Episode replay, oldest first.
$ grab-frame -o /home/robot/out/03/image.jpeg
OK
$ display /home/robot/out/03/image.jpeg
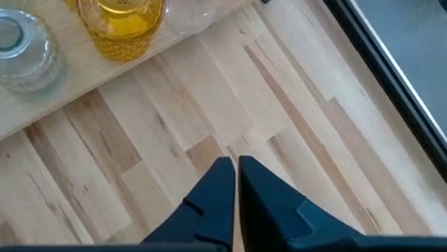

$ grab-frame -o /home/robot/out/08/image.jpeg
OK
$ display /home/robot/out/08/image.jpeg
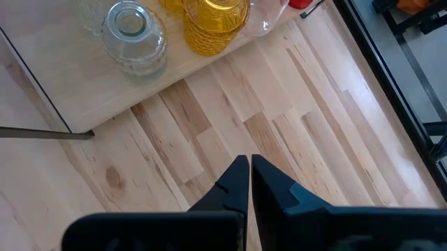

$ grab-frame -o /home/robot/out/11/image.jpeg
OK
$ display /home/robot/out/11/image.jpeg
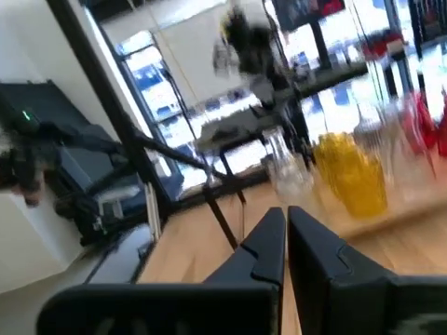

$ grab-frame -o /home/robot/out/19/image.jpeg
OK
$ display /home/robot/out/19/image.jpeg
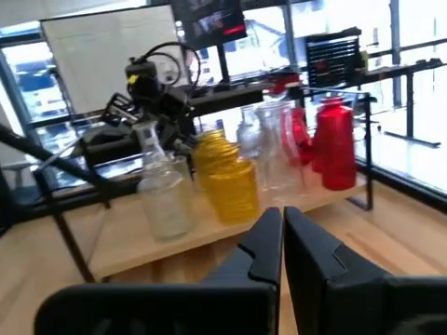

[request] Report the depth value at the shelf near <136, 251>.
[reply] 40 cm
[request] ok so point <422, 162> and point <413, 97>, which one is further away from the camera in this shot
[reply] point <413, 97>
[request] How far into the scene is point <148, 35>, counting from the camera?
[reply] 265 cm
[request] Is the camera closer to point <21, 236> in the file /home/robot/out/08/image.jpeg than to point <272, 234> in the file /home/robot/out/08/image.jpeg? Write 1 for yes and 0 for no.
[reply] 0
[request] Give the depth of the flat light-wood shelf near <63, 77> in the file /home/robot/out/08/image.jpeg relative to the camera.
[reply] 26 cm
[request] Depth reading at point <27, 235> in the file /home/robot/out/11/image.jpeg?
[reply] 244 cm
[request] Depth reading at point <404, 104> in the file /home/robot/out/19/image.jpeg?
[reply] 341 cm
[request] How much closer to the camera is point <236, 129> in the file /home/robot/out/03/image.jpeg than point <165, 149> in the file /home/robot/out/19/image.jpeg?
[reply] 16 cm
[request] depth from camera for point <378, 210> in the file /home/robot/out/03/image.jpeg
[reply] 46 cm
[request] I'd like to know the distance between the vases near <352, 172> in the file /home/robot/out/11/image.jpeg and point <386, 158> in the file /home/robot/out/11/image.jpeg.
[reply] 12 cm
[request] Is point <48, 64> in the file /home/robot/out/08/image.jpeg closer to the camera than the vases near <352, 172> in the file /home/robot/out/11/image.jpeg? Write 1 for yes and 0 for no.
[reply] 1
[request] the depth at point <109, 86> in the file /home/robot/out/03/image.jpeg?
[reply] 39 cm
